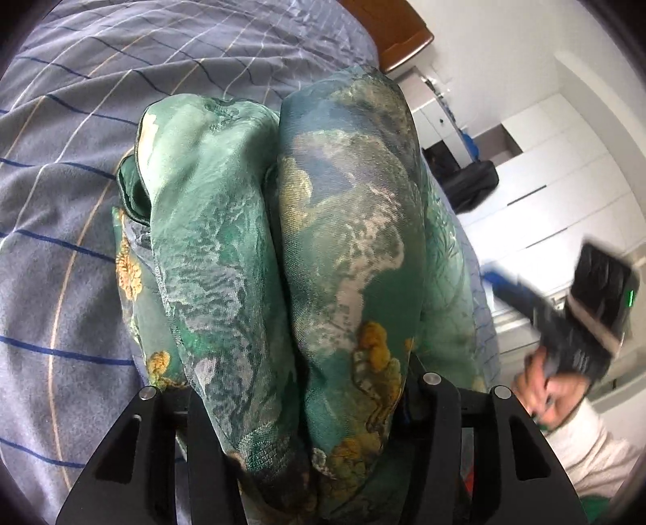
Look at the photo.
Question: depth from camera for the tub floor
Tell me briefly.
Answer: No tub floor in view, so I can't say.

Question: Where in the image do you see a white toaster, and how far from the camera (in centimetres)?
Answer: There isn't a white toaster in this view.

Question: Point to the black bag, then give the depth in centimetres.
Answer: (468, 186), 177.5 cm

